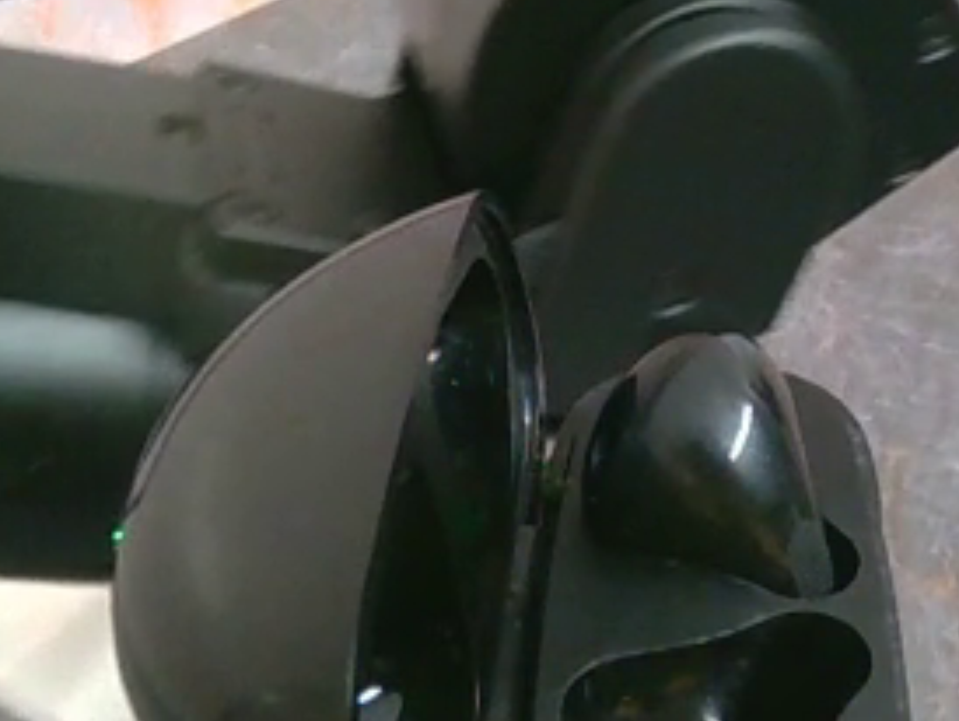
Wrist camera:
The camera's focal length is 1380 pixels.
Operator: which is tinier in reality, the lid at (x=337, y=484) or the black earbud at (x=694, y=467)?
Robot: the black earbud
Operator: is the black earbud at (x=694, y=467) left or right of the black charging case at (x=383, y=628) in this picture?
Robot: right
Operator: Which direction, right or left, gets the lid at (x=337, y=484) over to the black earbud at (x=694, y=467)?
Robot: right
